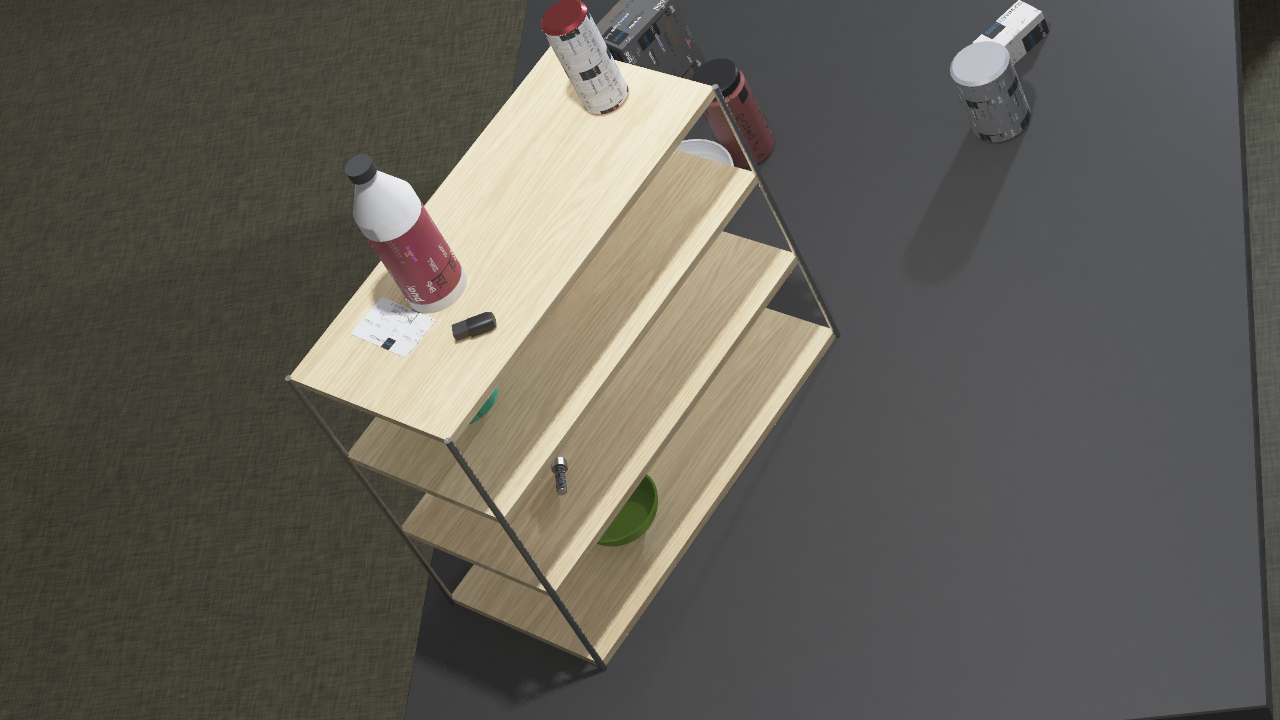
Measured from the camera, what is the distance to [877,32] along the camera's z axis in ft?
11.987

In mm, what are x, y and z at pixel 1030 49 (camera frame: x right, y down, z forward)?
(490, -390, 3533)

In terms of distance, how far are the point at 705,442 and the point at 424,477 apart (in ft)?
1.359

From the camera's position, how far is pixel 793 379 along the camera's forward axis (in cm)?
332.2

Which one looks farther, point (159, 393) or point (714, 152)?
point (159, 393)

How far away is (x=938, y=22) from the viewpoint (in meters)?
3.624

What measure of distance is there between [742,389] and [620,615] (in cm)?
32.7

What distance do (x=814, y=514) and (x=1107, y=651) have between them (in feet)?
1.335

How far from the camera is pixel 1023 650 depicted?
2985 millimetres

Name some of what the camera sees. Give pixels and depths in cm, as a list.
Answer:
- jar (739, 108): 350.7 cm
- card (393, 327): 298.7 cm

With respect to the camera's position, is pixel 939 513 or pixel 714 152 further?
pixel 714 152

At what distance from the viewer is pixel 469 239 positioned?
9.941ft

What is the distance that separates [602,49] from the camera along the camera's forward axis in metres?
3.021

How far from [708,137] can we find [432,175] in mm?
1482

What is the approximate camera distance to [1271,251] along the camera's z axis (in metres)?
4.259

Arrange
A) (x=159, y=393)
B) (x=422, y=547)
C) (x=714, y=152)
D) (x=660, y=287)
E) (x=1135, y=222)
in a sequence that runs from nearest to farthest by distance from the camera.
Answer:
(x=660, y=287)
(x=1135, y=222)
(x=714, y=152)
(x=422, y=547)
(x=159, y=393)

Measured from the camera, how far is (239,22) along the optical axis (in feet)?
18.176

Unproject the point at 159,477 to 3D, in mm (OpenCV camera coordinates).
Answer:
(-824, 202, 4825)
